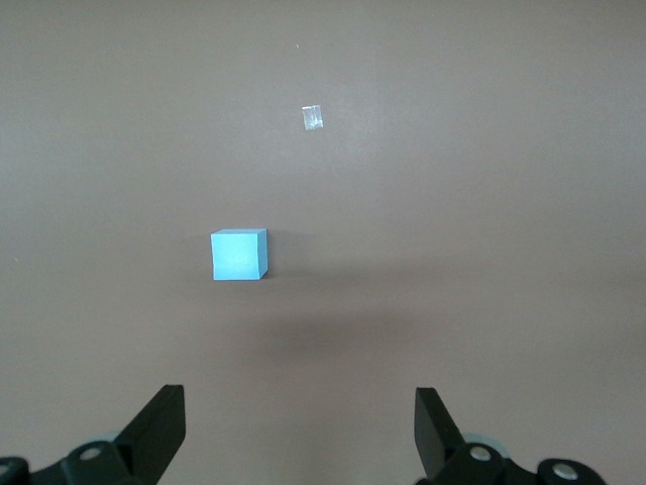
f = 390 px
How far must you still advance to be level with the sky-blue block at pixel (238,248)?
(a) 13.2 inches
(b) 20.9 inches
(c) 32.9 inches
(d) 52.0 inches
a
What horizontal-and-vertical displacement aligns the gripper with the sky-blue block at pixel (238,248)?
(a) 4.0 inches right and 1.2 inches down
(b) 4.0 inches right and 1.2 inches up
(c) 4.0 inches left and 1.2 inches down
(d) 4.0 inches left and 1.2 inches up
d
